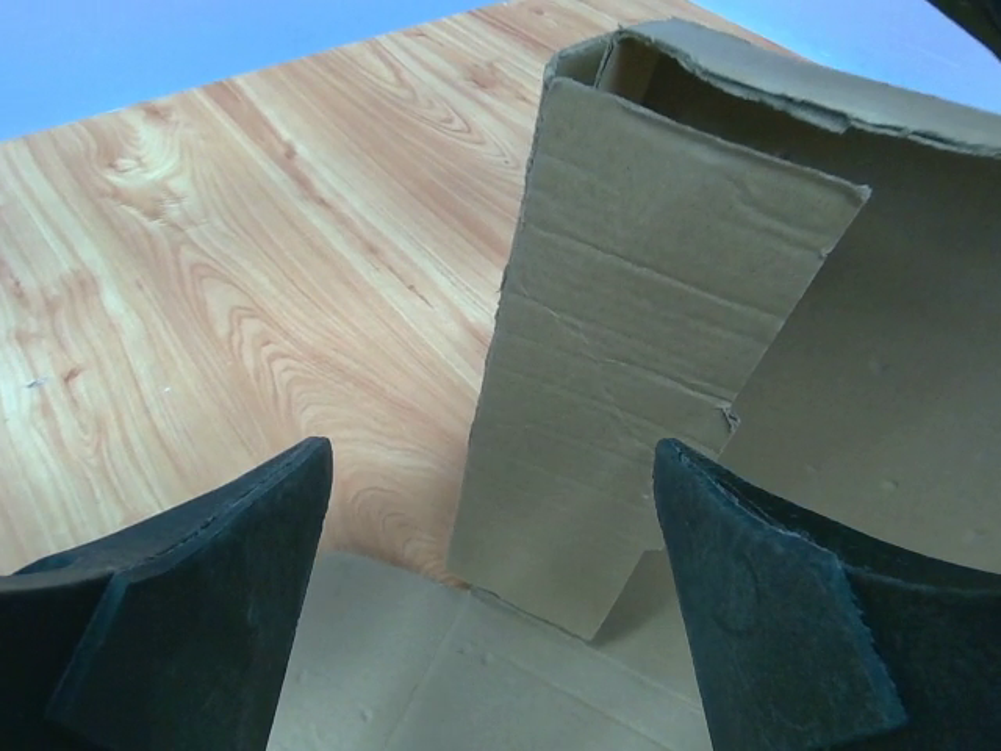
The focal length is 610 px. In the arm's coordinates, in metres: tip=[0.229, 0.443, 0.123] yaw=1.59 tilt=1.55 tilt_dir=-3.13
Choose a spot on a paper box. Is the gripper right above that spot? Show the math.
Paper box: at (642, 344)
Going straight down, the gripper lands at: (456, 601)
Gap right in the image ≈ 0.037 m
Gap up in the image ≈ 0.012 m
Image right, in the arm's axes = (cos(yaw), sin(yaw)) = (cos(1.59), sin(1.59)) = (-0.019, 1.000)
Image up, in the arm's axes = (-sin(yaw), cos(yaw)) = (-1.000, -0.019)
Move = gap right × image right + gap up × image up = 0.037 × (-0.019, 1.000) + 0.012 × (-1.000, -0.019) = (-0.013, 0.037) m
Target = tip + move = (0.229, 0.443) + (-0.013, 0.037) = (0.216, 0.480) m
Length of the move = √((-0.013)² + 0.037²) = 0.039 m
Lined up (within 0.02 m)? 0.039 ≥ 0.02, so no
